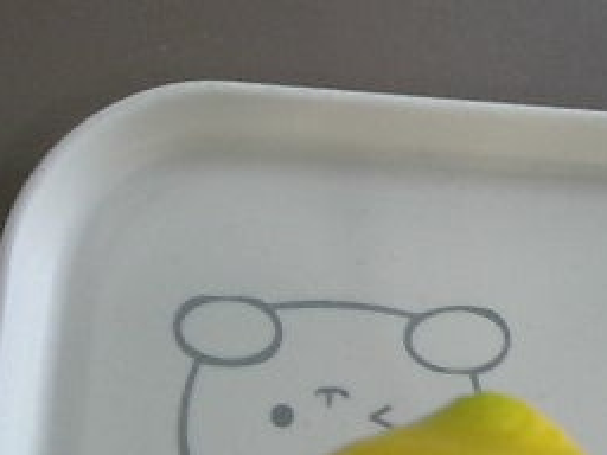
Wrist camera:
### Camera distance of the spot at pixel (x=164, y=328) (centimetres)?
19.5 cm

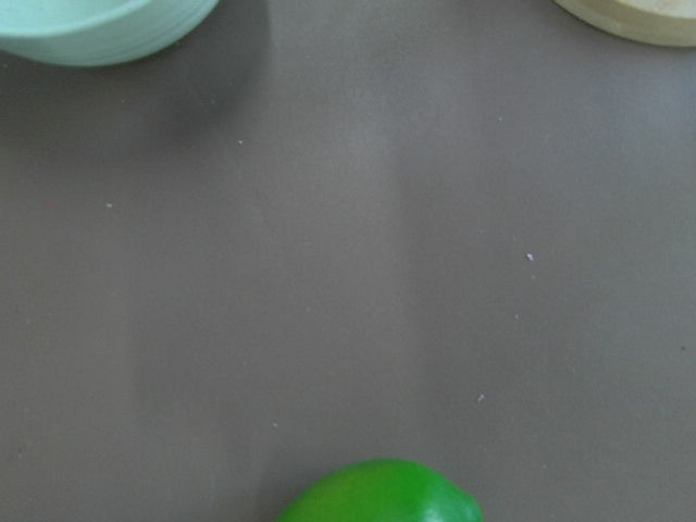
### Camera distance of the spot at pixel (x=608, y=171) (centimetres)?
20.3 cm

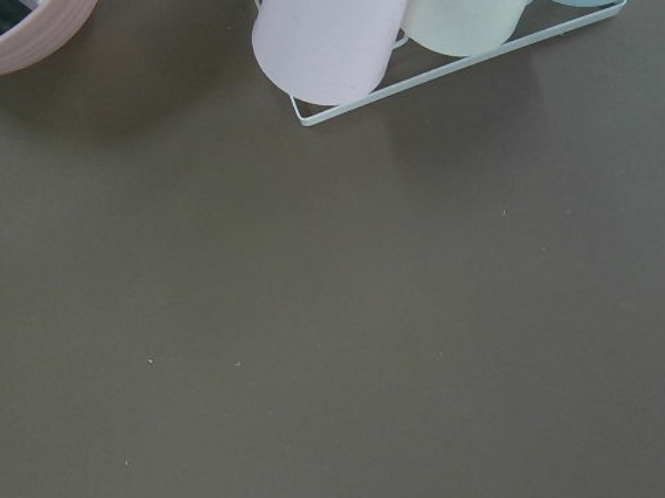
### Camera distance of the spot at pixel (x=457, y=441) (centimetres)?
39.7 cm

